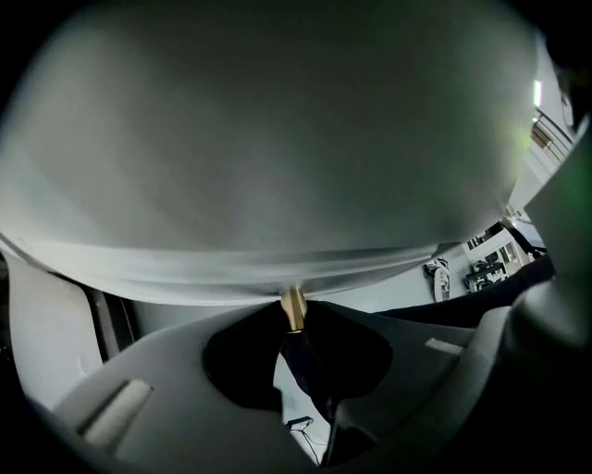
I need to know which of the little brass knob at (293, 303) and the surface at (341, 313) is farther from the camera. the little brass knob at (293, 303)
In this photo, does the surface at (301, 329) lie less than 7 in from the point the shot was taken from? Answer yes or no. yes
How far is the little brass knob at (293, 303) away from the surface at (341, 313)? ~1.4 in
